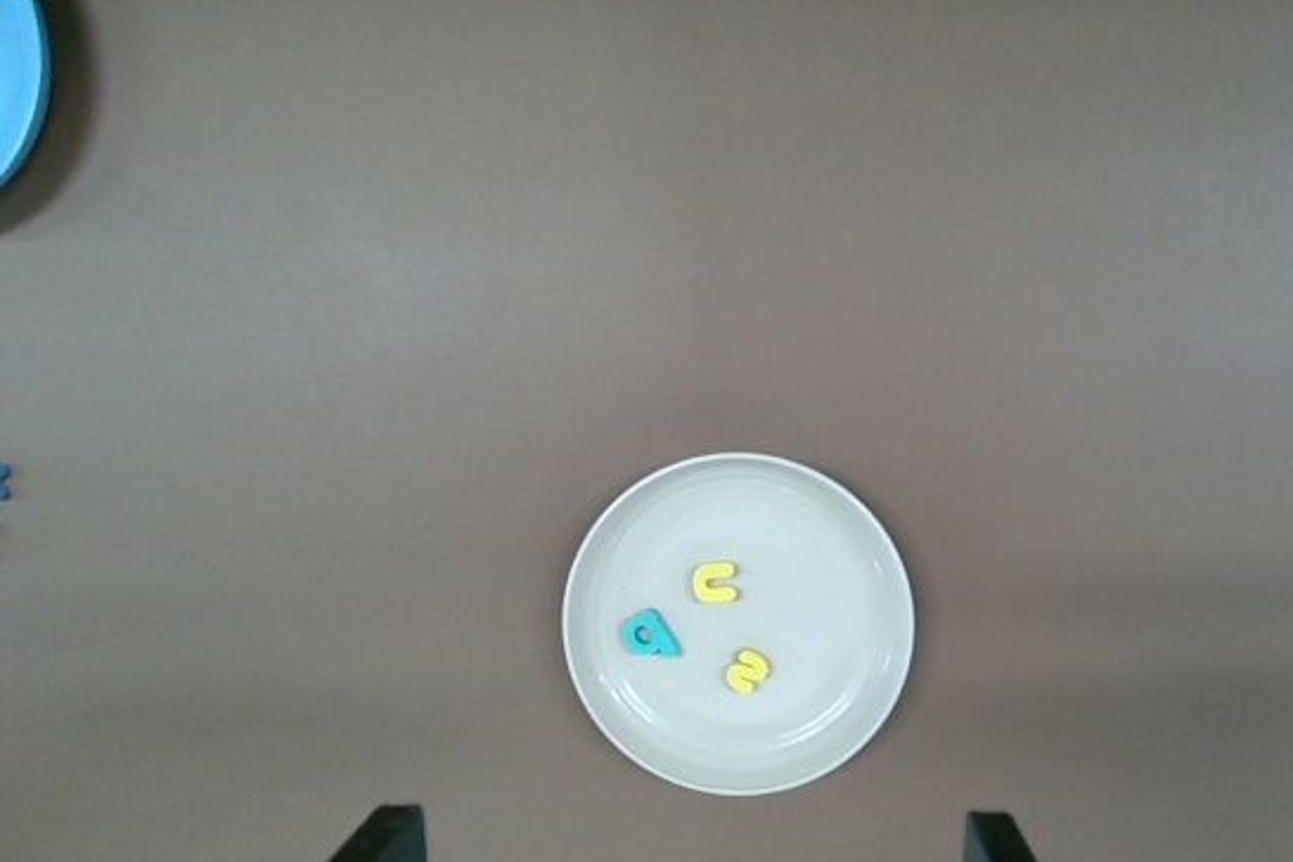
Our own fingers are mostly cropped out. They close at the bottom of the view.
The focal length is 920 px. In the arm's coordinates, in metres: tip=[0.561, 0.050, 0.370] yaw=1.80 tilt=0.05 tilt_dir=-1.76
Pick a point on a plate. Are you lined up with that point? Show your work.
Plate: at (740, 614)
Where the gripper would land: (769, 541)
Offset right in the picture ≈ -0.018 m
Offset up in the picture ≈ -0.043 m
Picture right, in the arm's axes = (cos(yaw), sin(yaw)) = (cos(1.80), sin(1.80)) = (-0.227, 0.974)
Picture up, in the arm's axes = (-sin(yaw), cos(yaw)) = (-0.974, -0.227)
Move = offset right × picture right + offset up × picture up = -0.018 × (-0.227, 0.974) + (-0.043) × (-0.974, -0.227) = (0.046, -0.008) m
Goal = tip + move = (0.561, 0.050) + (0.046, -0.008) = (0.607, 0.042) m
Length of the move = √(0.046² + (-0.008)²) = 0.047 m
Lined up (within 0.02 m)? 0.047 ≥ 0.02, so no
